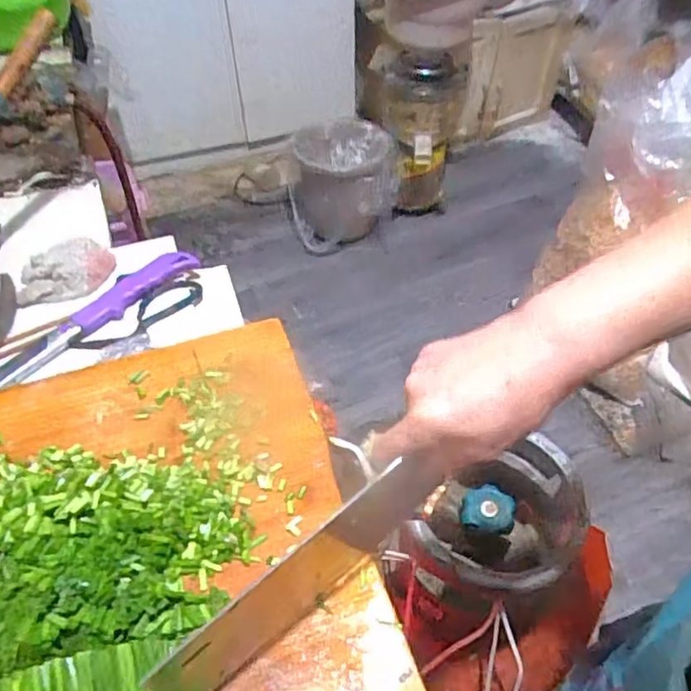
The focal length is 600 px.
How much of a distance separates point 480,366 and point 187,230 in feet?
5.047

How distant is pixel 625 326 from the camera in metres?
0.320

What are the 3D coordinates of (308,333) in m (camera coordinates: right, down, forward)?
(-0.095, -0.032, 1.575)

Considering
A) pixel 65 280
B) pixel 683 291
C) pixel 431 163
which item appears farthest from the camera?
pixel 431 163

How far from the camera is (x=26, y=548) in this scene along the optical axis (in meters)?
0.398

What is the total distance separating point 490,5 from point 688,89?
72.8 cm

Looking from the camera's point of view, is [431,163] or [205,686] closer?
[205,686]

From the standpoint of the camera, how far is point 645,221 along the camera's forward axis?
127.0 cm

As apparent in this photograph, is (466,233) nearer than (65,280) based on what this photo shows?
No

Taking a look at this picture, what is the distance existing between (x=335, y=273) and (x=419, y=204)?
0.376 meters

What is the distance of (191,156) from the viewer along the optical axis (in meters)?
1.839

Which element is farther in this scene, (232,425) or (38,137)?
(38,137)

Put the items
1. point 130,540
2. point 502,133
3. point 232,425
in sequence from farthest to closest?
point 502,133, point 232,425, point 130,540

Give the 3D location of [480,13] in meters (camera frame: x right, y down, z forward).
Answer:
(0.391, -0.956, 1.703)

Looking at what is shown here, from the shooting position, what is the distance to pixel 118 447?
48.9 cm

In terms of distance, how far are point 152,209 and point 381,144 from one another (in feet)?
2.270

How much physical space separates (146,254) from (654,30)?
1.789m

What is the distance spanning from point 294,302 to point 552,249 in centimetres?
67.2

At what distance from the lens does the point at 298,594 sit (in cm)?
40.9

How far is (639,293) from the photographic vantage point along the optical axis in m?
0.322

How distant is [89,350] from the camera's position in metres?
0.714

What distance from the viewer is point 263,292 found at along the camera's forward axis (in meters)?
1.626

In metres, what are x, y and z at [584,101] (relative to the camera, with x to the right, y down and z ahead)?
(0.799, -0.816, 1.961)
